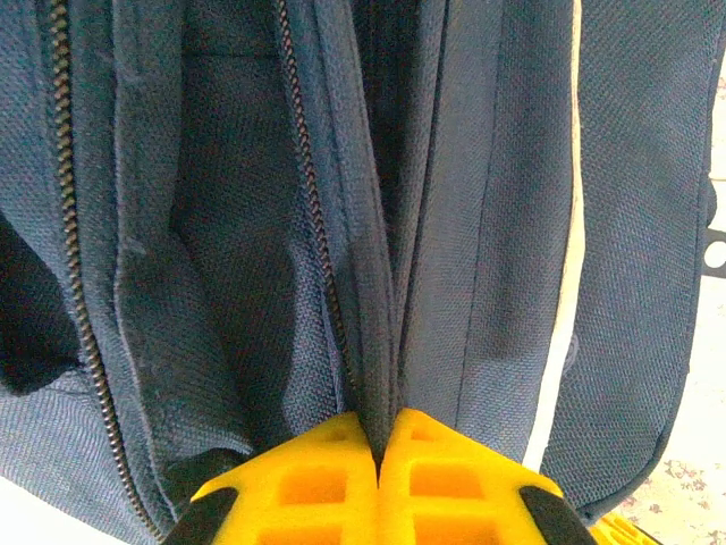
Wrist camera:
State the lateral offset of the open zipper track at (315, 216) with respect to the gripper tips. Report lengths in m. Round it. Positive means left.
0.01
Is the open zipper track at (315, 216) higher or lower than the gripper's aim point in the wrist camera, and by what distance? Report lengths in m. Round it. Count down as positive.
-0.05
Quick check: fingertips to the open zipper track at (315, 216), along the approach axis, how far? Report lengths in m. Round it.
0.01
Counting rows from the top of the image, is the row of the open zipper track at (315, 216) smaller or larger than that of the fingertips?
smaller
